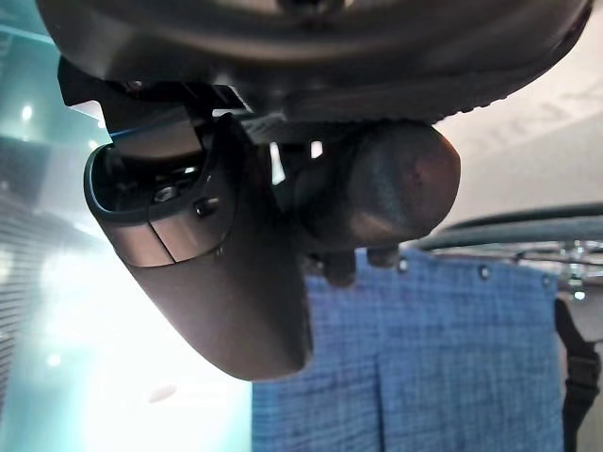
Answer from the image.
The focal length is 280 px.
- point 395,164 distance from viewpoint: 7 centimeters
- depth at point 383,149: 8 centimeters
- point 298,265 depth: 9 centimeters
